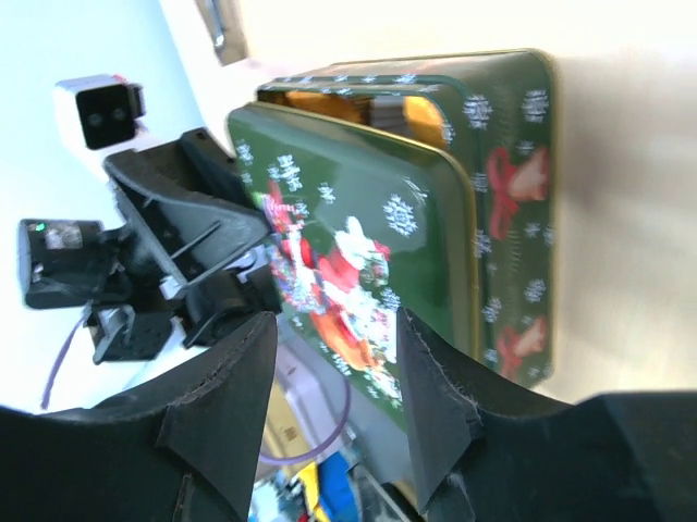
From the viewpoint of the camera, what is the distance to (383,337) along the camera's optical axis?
202 mm

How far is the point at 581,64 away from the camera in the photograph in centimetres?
14.4

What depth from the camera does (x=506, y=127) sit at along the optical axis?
14.4 cm

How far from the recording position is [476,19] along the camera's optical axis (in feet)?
0.56

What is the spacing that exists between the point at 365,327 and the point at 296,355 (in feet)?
2.07

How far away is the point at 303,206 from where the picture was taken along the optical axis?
0.688ft

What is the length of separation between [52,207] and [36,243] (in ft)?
1.28

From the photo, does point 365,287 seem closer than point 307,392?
Yes

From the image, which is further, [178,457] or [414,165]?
[414,165]

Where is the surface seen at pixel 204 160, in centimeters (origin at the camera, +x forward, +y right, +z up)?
(31.8, -10.8, 7.7)

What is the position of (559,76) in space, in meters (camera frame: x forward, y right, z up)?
(0.152, 0.074, 0.067)

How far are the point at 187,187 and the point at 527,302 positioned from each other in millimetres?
242

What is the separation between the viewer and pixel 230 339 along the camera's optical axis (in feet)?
0.38

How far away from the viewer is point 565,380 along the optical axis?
219mm

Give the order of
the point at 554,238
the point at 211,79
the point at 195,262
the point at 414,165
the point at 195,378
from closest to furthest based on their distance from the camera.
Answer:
the point at 195,378
the point at 414,165
the point at 554,238
the point at 195,262
the point at 211,79

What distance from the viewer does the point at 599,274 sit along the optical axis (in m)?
0.17

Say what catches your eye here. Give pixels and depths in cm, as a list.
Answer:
- lid (349, 250): 19.1 cm

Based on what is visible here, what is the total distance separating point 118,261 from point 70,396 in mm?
176
